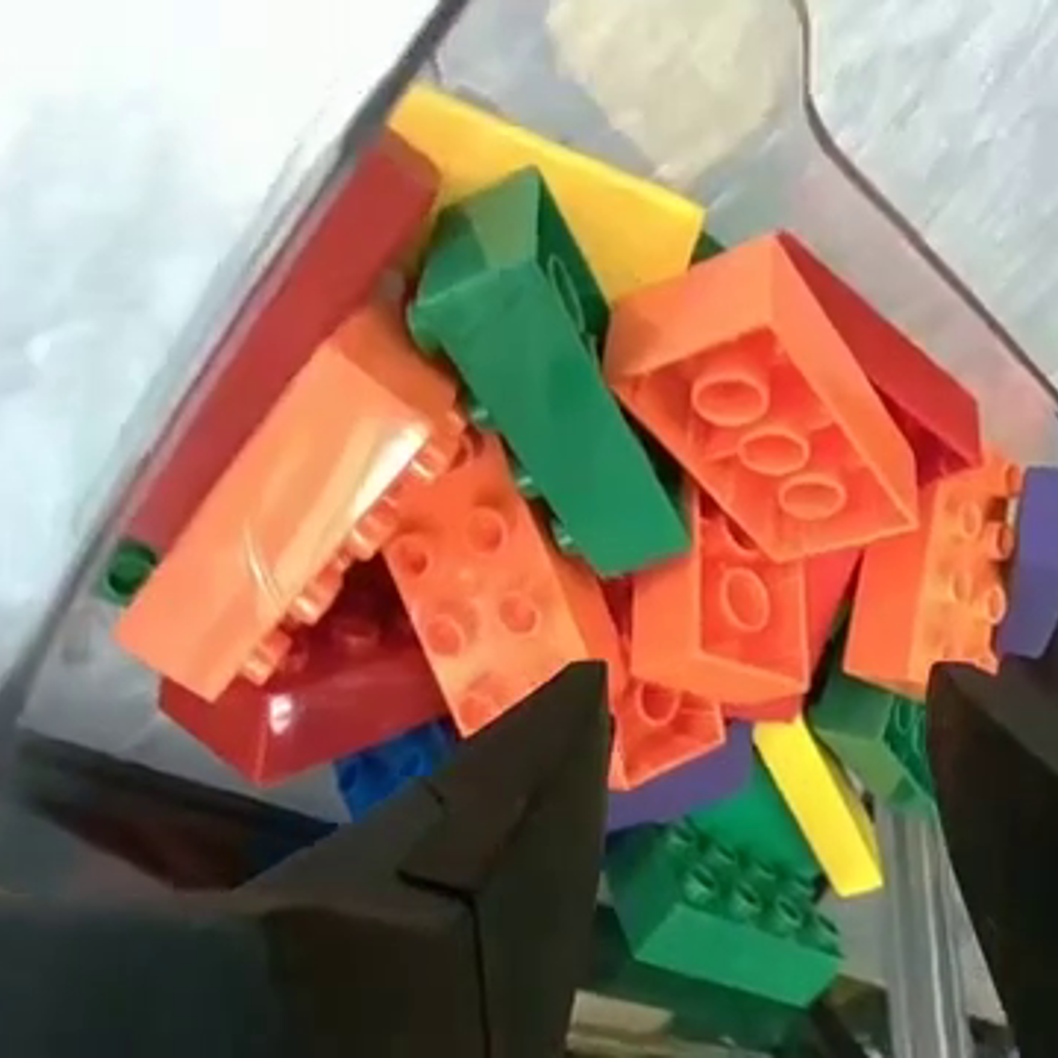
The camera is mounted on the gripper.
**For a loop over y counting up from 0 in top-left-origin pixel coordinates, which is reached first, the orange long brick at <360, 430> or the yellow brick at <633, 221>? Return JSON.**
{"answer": "the yellow brick"}

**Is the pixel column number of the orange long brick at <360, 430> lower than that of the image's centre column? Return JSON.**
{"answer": "yes"}

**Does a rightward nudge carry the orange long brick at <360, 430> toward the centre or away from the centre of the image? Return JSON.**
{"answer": "toward the centre"}

